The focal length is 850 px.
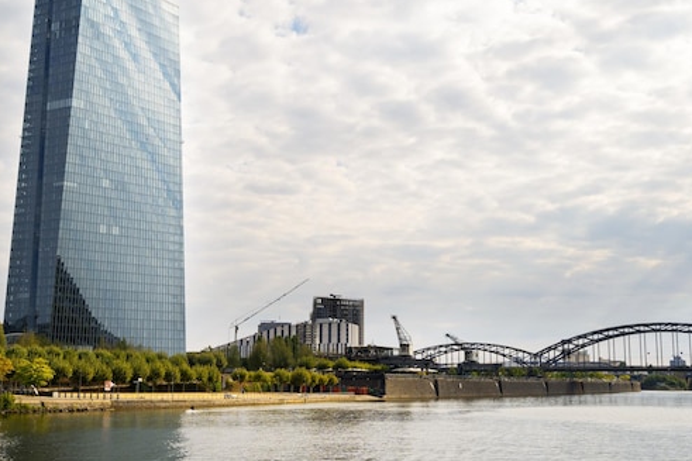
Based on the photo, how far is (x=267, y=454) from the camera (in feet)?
246

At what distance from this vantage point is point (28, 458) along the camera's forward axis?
220ft

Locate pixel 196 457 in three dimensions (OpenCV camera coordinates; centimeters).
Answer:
(-1251, 1901, 7155)

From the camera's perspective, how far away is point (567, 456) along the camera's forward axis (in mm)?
78816

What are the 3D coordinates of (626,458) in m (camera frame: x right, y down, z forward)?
(25.06, 20.41, 76.73)

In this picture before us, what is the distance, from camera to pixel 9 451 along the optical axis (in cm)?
7084

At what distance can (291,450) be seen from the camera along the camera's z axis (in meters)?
79.2

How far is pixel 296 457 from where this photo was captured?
242 feet

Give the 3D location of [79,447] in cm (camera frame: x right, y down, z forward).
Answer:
(-2360, 1923, 7558)

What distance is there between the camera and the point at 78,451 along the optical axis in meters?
72.4

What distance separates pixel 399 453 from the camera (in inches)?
3102

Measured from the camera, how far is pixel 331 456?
2964 inches
